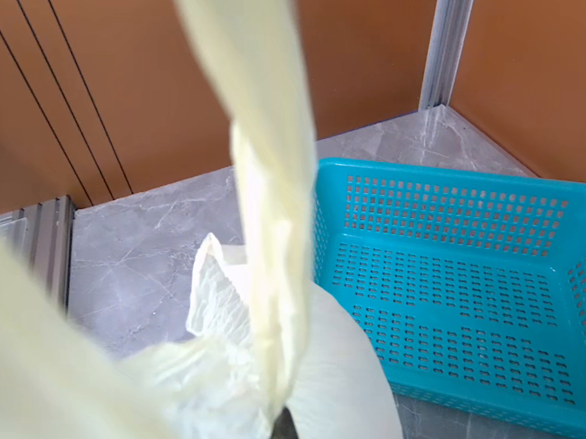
At what distance from the camera does the spot at x=350, y=297 appear? Reply in plain English. From the lens, the spot at x=350, y=297 is about 19.8 in away.
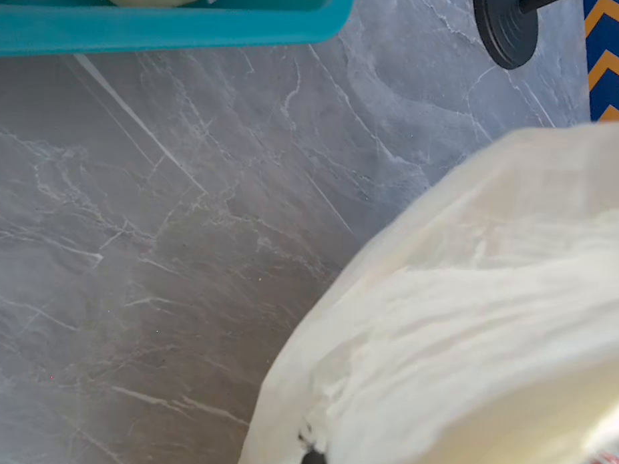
At what distance from the camera does the spot at x=206, y=352 appear? Reply in plain English. From the lens, the spot at x=206, y=352 is about 11.2 in away.
